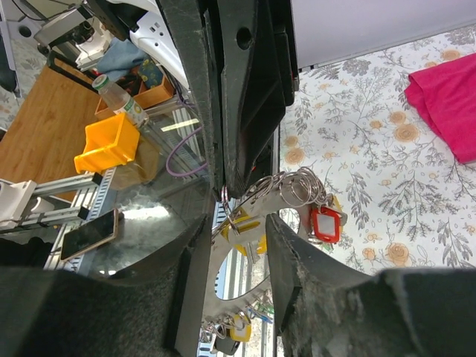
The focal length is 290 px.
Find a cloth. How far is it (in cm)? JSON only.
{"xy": [440, 91], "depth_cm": 50.6}
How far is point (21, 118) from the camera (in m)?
1.79
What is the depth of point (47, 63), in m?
1.45
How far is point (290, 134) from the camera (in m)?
0.62
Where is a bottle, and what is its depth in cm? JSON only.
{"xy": [117, 100], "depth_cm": 77.4}
